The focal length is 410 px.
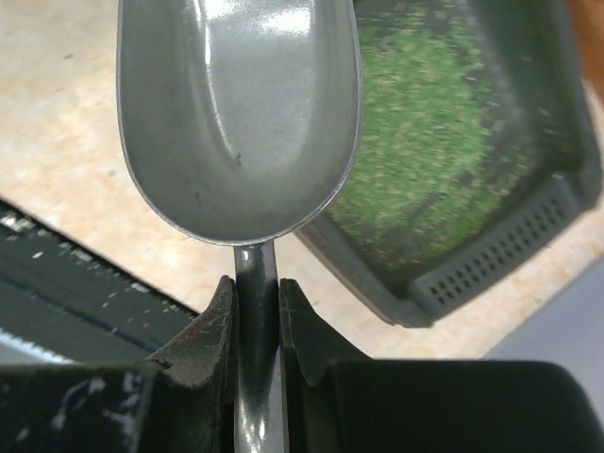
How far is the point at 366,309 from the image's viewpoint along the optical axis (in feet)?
1.642

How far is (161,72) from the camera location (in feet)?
0.482

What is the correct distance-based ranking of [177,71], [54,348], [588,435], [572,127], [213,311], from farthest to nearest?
1. [54,348]
2. [572,127]
3. [177,71]
4. [213,311]
5. [588,435]

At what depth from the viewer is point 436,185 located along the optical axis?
1.452ft

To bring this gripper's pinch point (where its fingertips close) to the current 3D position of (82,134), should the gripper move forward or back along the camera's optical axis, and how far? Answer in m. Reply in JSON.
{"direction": "forward", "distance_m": 0.184}

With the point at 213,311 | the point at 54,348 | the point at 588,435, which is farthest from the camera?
the point at 54,348

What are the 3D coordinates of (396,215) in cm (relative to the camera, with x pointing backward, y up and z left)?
(-44.7, 1.2, -10.1)

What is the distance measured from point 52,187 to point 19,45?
0.114m

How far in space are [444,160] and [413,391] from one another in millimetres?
429

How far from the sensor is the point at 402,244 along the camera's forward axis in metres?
0.467

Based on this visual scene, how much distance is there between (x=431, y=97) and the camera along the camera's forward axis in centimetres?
39.6

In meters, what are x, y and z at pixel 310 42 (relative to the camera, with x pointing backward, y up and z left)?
(-0.145, 0.065, -0.003)

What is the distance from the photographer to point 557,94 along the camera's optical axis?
1.210 feet

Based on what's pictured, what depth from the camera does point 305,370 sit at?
0.069 metres

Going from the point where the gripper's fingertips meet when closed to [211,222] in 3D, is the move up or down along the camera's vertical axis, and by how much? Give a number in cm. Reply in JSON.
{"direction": "up", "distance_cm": 2.3}

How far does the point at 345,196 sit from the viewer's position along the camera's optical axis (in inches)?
16.55

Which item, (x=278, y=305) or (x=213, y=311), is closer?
(x=213, y=311)

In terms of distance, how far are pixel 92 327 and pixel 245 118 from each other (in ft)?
1.162

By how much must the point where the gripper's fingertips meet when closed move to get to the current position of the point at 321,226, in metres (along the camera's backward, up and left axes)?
(-0.171, 0.022, -0.027)

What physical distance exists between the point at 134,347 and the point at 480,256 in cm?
37.1

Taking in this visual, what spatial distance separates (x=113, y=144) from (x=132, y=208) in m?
0.060

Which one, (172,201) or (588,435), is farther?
(172,201)

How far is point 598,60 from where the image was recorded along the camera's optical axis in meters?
0.401

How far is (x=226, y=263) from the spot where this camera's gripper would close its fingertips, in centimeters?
28.2

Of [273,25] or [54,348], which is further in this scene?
[54,348]

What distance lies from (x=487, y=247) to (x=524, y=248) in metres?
0.040

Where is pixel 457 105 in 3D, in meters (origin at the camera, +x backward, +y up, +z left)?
(-0.409, 0.119, -0.152)
